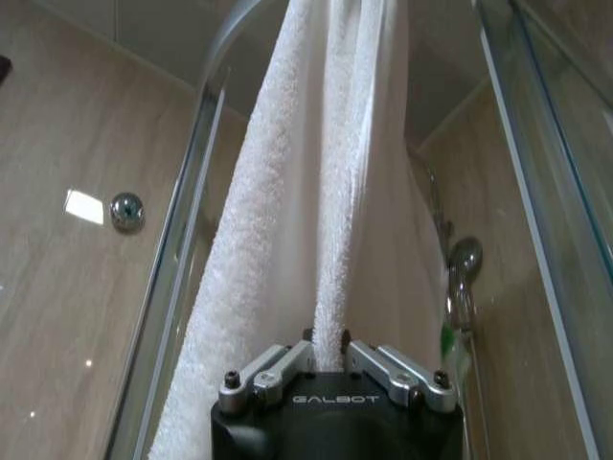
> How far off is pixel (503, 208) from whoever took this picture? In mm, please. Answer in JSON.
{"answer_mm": 930}
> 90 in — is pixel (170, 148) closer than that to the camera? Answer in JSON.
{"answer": true}
